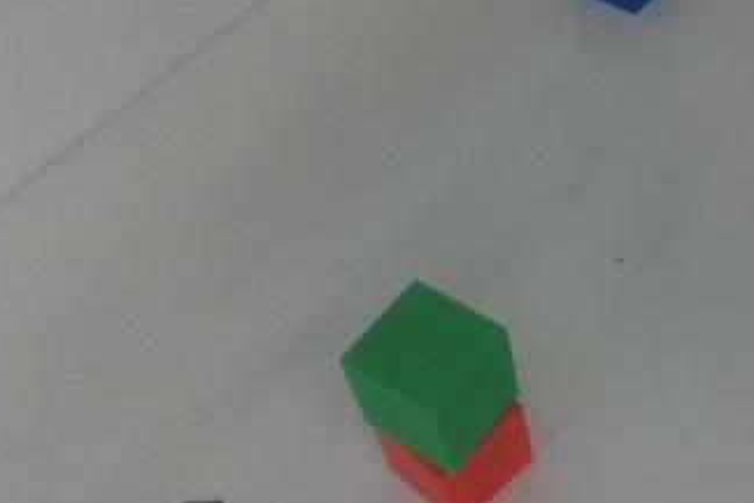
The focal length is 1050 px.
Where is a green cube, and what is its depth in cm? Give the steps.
Pixel: (429, 366)
Opposite edges: (375, 324), (494, 422)
Size in the image = √((494 - 375)² + (422 - 324)²) = 154 px
Actual size ≈ 6.5 cm
Distance from the camera = focal length · actual size / size in the image = 1050 · 6.5 / 154 = 44.3 cm
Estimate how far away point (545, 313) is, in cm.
59.2
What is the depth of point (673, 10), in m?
0.743
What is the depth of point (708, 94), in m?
0.680
